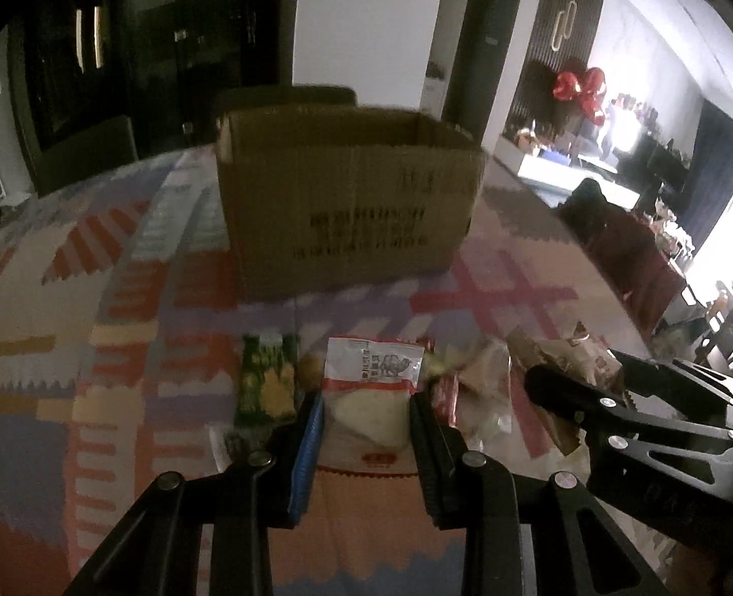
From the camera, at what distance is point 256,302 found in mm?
296

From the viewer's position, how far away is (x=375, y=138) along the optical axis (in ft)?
1.134

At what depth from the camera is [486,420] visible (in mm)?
237

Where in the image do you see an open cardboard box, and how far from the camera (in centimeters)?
(349, 201), 24.1 centimeters

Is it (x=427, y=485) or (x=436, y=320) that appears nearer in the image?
(x=427, y=485)

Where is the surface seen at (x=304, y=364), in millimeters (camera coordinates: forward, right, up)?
(248, -51, -54)

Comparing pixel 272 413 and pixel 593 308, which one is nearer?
pixel 272 413

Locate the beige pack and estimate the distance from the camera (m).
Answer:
(584, 350), 0.126 m

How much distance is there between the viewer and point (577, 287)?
0.386 m

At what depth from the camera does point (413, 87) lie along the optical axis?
122.5 centimetres

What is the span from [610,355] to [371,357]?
12.9 centimetres

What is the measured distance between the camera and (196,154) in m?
0.546

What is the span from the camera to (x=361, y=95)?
3.994 feet

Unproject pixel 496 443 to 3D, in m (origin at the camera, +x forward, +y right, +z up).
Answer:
(0.228, 0.112, -0.122)

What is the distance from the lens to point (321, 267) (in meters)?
0.289

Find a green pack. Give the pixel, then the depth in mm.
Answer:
[268, 389], 230 mm

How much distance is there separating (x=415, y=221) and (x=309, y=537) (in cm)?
27.5

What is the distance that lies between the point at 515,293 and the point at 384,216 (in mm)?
201

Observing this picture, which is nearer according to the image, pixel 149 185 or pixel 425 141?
pixel 425 141

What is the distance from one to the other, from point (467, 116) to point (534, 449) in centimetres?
341.7
